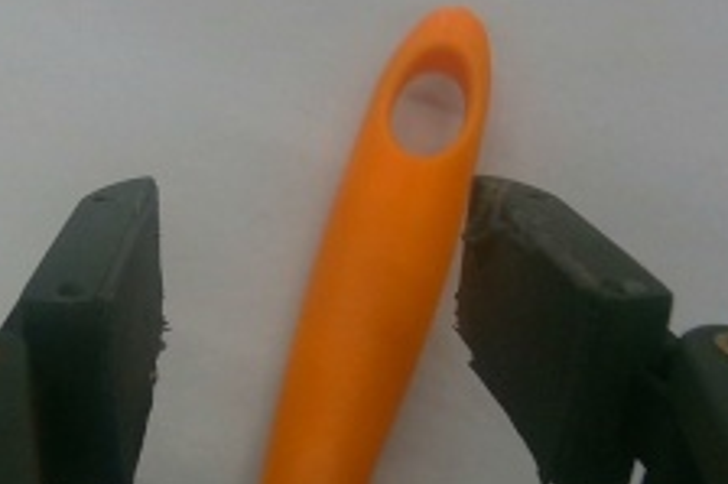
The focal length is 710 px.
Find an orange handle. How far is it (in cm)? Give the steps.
Location: (372, 290)
Edge pixels: (302, 305), (431, 327)
Size in pixels = √((431 − 302)² + (327 − 305)²) = 131 px
Real size ≈ 2.4 cm
Depth = focal length × real size / size in pixels = 710 × 2.4 / 131 = 13.0 cm
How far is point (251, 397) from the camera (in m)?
0.14
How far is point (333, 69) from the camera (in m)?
0.16
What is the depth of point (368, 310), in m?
0.13
